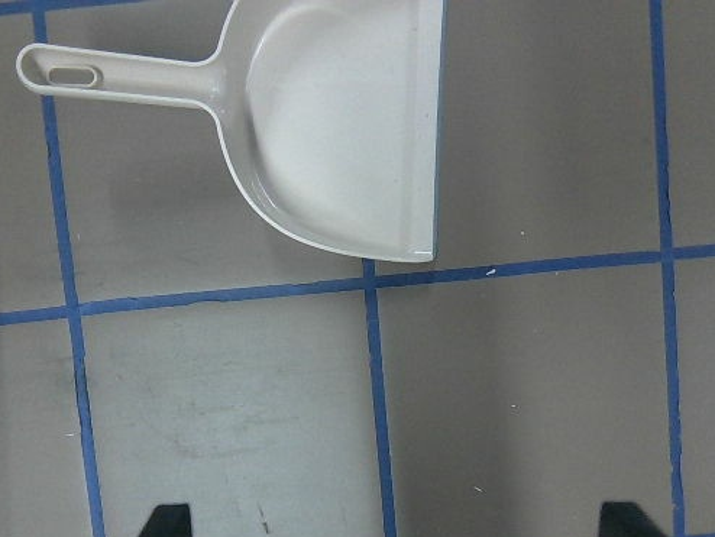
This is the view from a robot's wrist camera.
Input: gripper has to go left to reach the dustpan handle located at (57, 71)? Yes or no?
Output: Yes
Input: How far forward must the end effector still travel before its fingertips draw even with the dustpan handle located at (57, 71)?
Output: 326 millimeters in the pointing direction.
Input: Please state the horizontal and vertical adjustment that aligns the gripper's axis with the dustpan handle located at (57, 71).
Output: Shift 213 millimeters to the left and 158 millimeters up.
